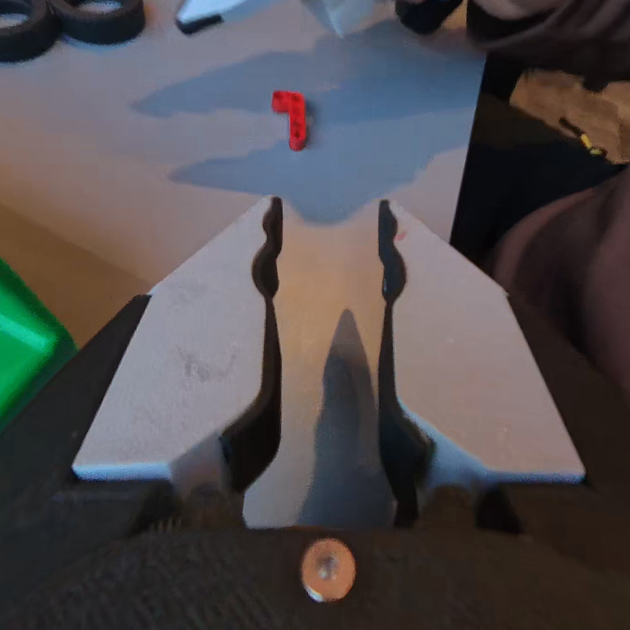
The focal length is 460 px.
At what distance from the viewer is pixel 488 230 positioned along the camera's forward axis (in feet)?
1.062

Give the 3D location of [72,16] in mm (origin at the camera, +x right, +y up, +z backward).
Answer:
(-114, 142, -204)

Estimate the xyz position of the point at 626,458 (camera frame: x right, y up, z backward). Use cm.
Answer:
(4.4, -1.9, -6.7)

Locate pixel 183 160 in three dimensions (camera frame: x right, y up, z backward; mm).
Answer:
(-58, 71, -200)

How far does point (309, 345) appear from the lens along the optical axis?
0.179 metres

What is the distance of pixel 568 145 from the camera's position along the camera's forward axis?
0.357 m

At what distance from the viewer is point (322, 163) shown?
21.1 centimetres

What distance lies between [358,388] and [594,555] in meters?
0.118

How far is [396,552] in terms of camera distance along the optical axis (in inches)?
2.18

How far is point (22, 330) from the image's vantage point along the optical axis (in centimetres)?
11.4

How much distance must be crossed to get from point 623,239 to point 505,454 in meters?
0.177

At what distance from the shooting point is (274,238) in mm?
121

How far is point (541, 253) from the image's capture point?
9.29 inches

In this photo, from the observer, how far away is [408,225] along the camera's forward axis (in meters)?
0.114
